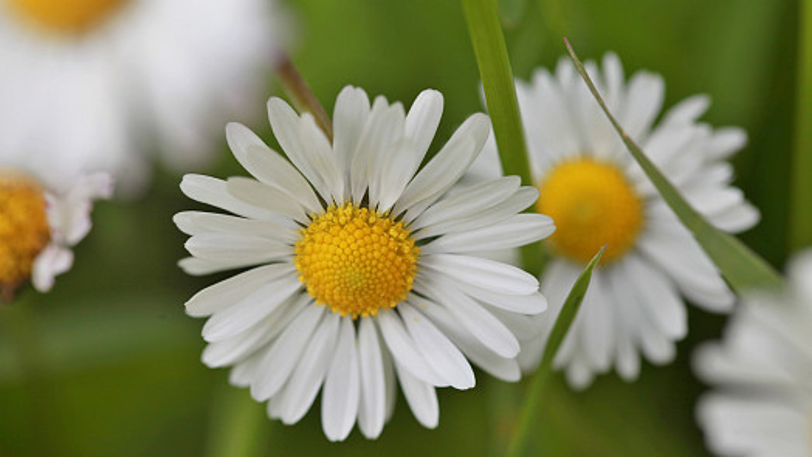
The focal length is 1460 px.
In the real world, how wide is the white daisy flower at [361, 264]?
2.2 centimetres
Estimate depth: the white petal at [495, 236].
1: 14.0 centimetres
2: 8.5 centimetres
2
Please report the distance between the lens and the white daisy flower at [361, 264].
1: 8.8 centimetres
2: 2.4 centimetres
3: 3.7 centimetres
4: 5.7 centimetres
1
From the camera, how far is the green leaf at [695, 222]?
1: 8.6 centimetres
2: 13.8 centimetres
1
